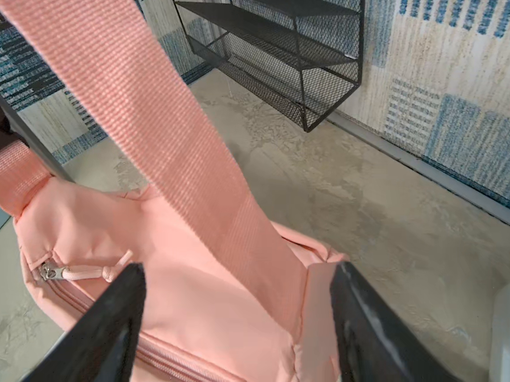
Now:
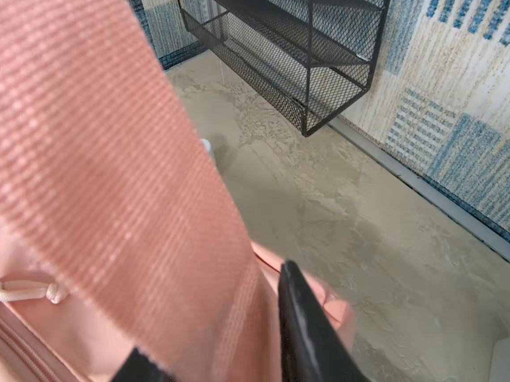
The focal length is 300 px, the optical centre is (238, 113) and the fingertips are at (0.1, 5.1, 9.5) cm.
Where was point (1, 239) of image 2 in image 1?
[63, 233]
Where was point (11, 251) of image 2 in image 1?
[72, 243]
